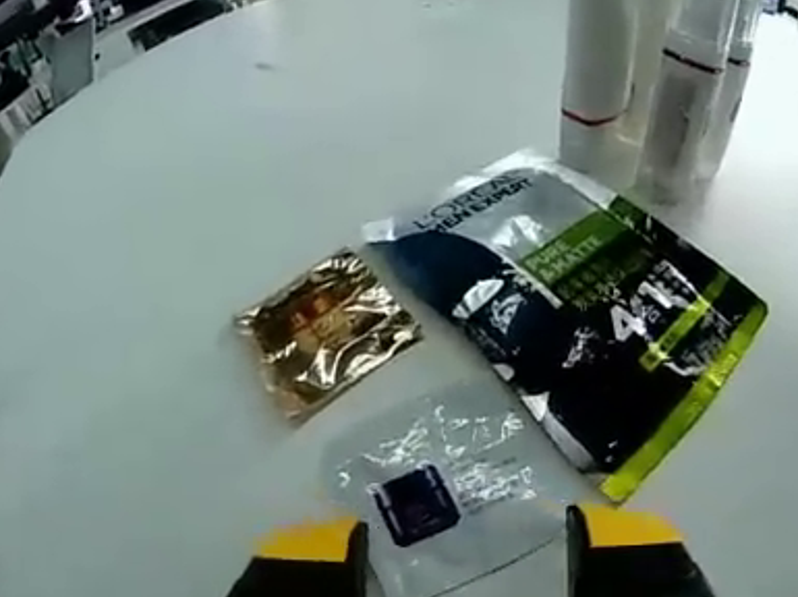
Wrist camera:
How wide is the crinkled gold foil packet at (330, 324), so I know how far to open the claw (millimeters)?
The crinkled gold foil packet at (330, 324): about 61 mm.

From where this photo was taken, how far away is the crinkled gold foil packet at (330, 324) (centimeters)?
About 17.5 cm from the camera.

